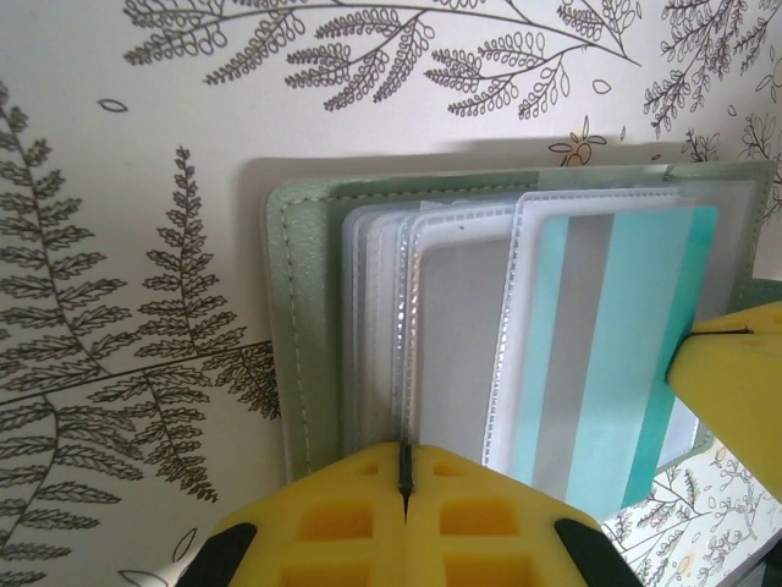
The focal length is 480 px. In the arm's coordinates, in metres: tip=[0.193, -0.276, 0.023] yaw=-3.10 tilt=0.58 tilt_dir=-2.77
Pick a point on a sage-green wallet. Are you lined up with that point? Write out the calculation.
Sage-green wallet: pixel (308, 210)
Going straight down, the gripper lands at: (375, 441)
Gap right in the picture ≈ -0.013 m
Gap up in the picture ≈ 0.051 m
Picture right, in the arm's axes = (cos(yaw), sin(yaw)) = (cos(-3.10), sin(-3.10)) = (-0.999, -0.042)
Picture up, in the arm's axes = (-sin(yaw), cos(yaw)) = (0.042, -0.999)
Move = gap right · picture right + gap up · picture up = -0.013 · (-0.999, -0.042) + 0.051 · (0.042, -0.999) = (0.015, -0.050) m
Goal = tip + move = (0.193, -0.276) + (0.015, -0.050) = (0.208, -0.326) m
Length of the move = √(0.015² + (-0.050)²) = 0.052 m
Lined up (within 0.02 m)? 0.052 ≥ 0.02, so no
